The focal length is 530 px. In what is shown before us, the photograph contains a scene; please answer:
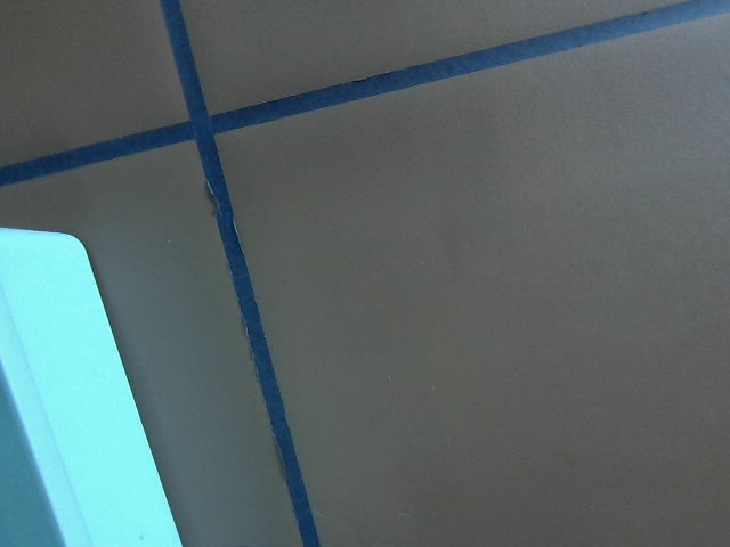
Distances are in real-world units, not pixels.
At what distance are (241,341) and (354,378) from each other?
0.068 m

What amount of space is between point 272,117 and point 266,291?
95 millimetres

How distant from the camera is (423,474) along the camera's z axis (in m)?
0.310

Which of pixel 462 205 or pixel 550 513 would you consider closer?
pixel 462 205

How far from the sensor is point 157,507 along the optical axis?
272 mm

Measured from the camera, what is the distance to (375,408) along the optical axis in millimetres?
305

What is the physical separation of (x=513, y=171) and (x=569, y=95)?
51 mm

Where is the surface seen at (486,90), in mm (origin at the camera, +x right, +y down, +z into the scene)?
(65, -99, 288)

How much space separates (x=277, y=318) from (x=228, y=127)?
0.109 metres

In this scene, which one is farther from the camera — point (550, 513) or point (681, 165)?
point (550, 513)

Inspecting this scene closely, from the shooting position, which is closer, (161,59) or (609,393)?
(161,59)

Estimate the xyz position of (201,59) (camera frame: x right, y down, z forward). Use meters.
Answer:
(-0.089, -0.114, 0.283)

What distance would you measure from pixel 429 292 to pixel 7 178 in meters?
0.241

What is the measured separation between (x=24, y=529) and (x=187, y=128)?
199 millimetres

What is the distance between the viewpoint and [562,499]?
0.313 meters

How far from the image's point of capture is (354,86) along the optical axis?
0.286 m

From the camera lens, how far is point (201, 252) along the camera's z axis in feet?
0.964

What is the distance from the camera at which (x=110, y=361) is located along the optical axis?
0.265m

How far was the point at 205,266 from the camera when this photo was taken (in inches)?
11.60

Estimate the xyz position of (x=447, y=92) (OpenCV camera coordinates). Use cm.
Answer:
(4.4, -9.8, 28.7)

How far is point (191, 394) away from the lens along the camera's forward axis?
30.2 centimetres
